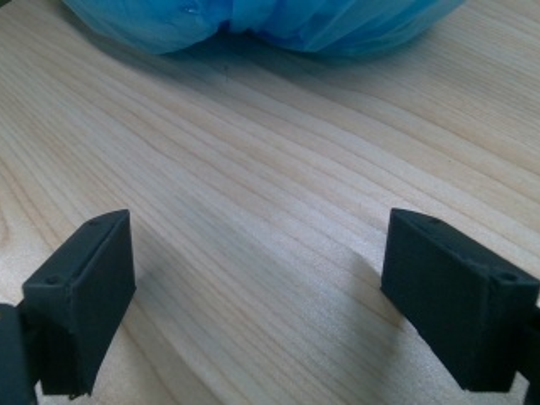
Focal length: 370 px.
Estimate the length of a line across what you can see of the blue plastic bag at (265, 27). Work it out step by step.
Physical size ≈ 13.0 cm
Edges: (91, 27), (427, 27)
Apparent size = 427 - 91 = 336 px
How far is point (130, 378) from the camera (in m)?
0.09
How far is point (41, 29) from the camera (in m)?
0.16
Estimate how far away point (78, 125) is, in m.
0.14
